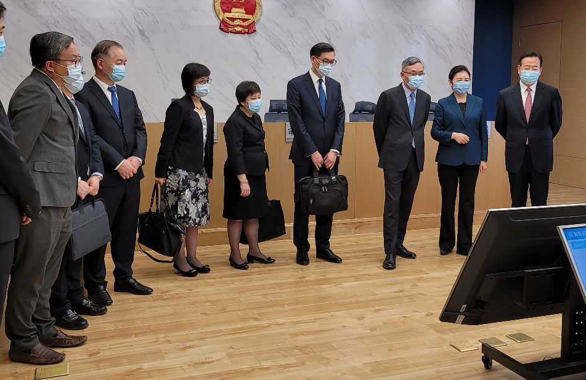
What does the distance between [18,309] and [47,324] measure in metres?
0.31

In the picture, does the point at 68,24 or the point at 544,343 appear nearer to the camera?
the point at 544,343

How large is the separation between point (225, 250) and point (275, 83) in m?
4.08

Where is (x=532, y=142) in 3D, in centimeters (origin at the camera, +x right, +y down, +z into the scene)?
(201, -40, 523)

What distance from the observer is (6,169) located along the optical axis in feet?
7.59

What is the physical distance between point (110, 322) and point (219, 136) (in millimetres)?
2515

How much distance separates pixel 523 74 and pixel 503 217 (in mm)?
3332

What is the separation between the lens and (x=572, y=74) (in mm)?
10202

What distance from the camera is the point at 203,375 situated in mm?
2993

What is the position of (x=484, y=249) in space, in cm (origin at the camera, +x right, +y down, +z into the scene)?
(73, 23, 237)

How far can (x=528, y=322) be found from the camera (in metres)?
3.74

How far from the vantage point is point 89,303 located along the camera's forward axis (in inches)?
155

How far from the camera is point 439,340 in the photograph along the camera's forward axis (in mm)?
3427

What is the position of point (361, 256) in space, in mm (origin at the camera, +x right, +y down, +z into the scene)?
(603, 586, 5489)

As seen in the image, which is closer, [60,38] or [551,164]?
[60,38]

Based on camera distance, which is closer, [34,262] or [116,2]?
[34,262]

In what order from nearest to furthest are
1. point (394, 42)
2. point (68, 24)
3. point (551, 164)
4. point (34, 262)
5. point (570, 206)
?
point (570, 206) → point (34, 262) → point (551, 164) → point (68, 24) → point (394, 42)

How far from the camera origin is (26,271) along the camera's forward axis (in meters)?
3.02

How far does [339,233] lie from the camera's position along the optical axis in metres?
6.43

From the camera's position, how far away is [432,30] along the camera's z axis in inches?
398

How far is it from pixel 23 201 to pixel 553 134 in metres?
4.41

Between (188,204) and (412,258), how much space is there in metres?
2.03

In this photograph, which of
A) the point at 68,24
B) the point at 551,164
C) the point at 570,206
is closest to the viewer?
the point at 570,206
